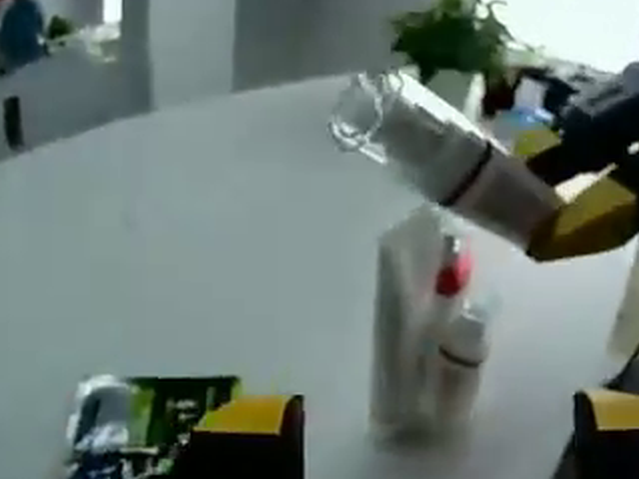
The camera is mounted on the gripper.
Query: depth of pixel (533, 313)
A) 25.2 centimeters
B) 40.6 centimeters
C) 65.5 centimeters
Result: B
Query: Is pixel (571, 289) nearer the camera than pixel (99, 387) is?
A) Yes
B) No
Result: B
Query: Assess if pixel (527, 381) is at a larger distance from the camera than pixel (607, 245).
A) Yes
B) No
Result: A
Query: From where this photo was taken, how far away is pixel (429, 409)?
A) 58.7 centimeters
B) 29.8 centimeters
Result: B
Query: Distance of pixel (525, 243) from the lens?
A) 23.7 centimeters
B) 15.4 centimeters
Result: B
